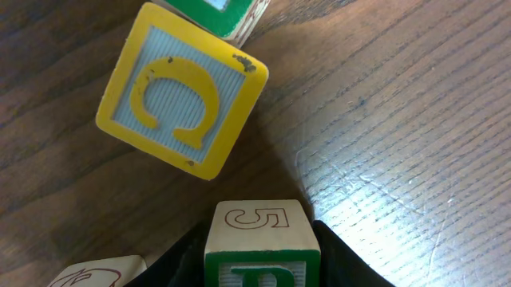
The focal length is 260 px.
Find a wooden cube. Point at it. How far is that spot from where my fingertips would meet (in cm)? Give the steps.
Where the fingertips would meet: pixel (254, 235), depth: about 9.5 cm
Wooden cube: pixel (261, 253), depth: about 6.7 cm
Ahead = object depth - fingertip depth = 6.7 - 9.5 = -2.8 cm
Right of the fingertips: about 0.2 cm
Down from the fingertips: about -0.5 cm
Straight-line distance = sqrt(ahead^2 + right^2 + down^2) = sqrt((-2.8)^2 + 0.2^2 + (-0.5)^2) = 2.9 cm
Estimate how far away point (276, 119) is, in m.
0.09
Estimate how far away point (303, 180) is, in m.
0.09
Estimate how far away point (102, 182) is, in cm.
9.0
